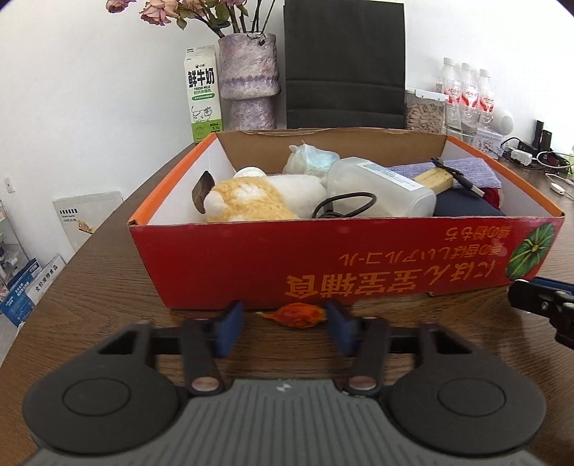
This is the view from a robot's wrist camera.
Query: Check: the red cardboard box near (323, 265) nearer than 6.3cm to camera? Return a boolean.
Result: False
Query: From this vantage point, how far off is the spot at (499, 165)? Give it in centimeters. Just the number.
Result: 22.3
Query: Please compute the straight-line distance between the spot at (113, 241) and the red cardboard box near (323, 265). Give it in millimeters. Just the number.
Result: 246
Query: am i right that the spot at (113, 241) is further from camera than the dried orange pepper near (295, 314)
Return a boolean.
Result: True
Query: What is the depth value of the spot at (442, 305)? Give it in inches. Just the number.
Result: 6.7
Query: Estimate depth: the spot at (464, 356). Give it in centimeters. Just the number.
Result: 6.1
